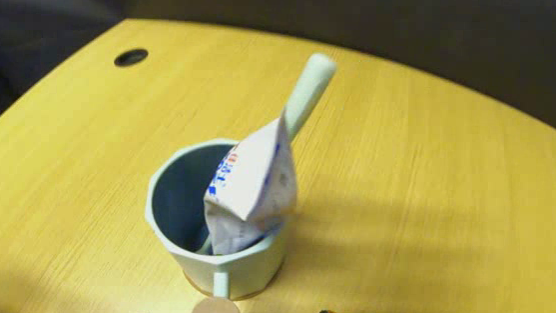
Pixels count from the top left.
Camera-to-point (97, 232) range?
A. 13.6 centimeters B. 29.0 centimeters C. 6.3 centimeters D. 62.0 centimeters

B

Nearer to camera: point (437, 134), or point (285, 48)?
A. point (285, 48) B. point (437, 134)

B

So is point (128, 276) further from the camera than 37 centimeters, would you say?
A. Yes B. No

B

